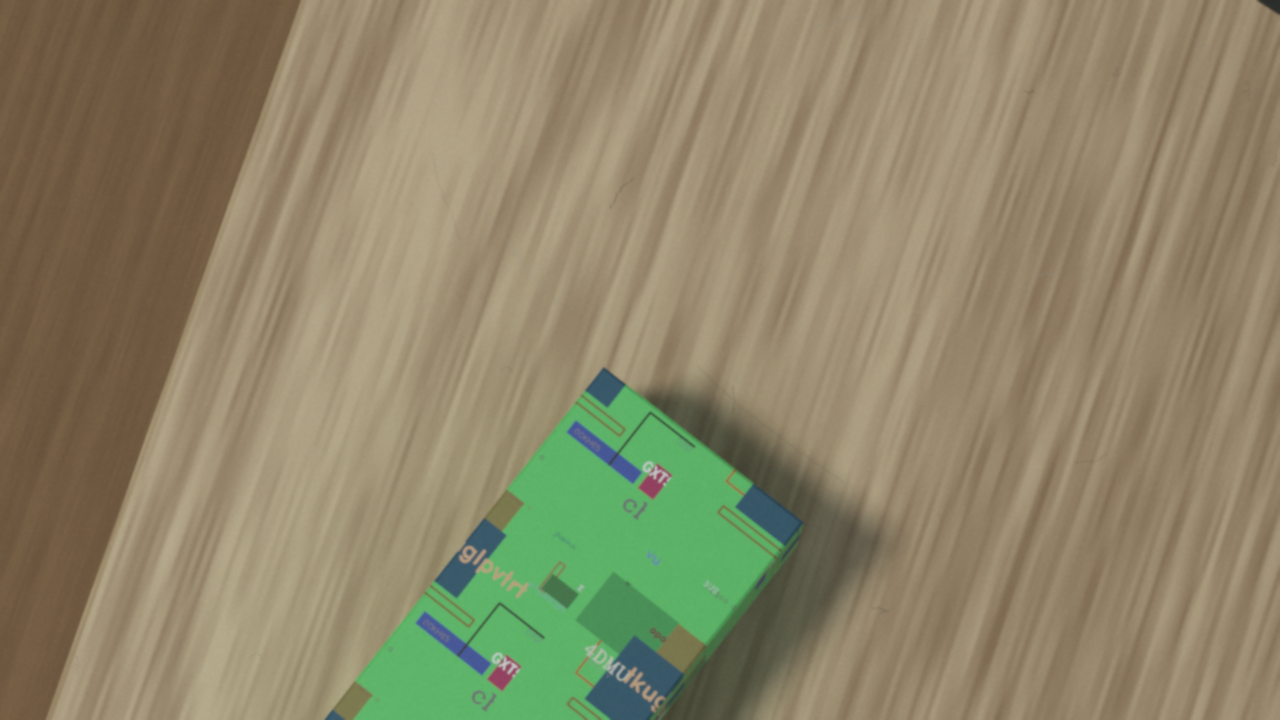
Which of point (263, 93) and point (693, 572) is at the front, depth-wise?

Point (693, 572)

Which is farther away in this picture, point (670, 483) or point (79, 445)?

Point (79, 445)

Find the distance between point (963, 548) and the camera. Answer in cm.

148 cm

